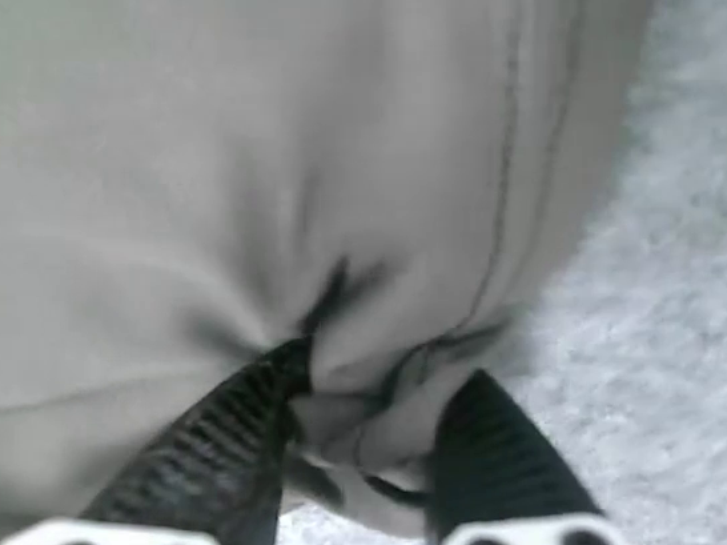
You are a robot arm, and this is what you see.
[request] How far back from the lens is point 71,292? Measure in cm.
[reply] 13.0 cm
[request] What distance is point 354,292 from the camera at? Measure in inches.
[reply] 4.6 in
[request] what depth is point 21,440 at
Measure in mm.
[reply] 150 mm
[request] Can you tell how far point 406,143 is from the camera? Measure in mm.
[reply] 106 mm
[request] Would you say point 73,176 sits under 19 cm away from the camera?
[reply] yes
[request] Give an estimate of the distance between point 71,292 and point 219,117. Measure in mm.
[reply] 52 mm
